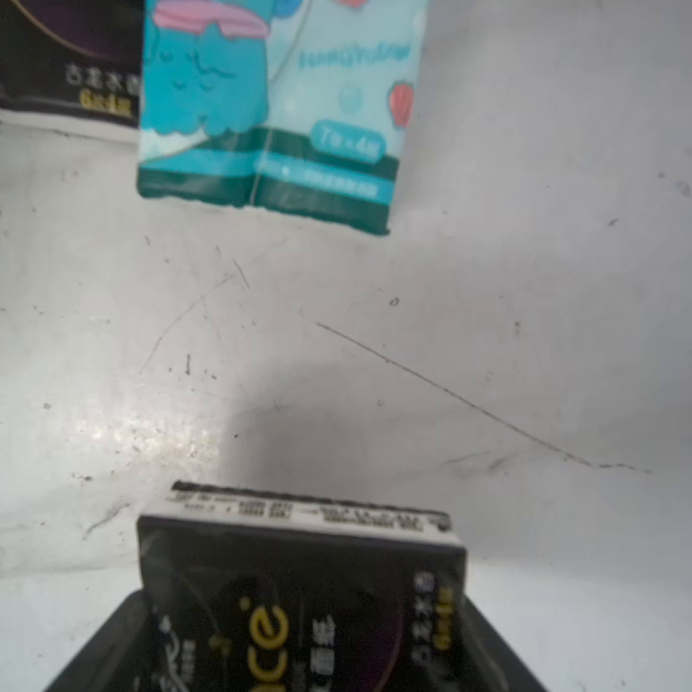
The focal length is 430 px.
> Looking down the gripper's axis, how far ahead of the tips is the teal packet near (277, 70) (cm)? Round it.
3 centimeters
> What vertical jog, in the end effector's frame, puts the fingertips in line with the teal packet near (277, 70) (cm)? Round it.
10 centimeters up
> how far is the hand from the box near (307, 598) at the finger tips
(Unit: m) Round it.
0.02 meters
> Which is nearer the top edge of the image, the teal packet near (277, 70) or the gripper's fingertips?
the teal packet near (277, 70)
